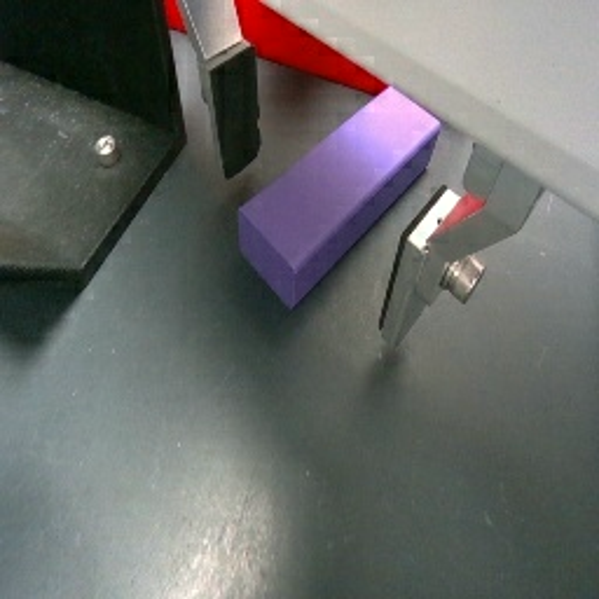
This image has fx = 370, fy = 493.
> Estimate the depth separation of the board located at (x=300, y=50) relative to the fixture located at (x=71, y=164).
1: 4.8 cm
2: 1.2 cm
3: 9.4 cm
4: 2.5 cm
1
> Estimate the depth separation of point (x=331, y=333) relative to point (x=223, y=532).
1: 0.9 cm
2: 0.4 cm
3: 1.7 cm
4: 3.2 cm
4
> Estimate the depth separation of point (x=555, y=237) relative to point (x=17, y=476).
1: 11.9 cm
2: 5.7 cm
2
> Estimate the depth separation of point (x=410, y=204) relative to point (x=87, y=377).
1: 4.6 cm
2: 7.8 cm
1
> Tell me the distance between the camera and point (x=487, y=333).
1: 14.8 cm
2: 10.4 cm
1
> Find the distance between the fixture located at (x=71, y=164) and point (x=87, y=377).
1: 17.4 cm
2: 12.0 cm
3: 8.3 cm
3
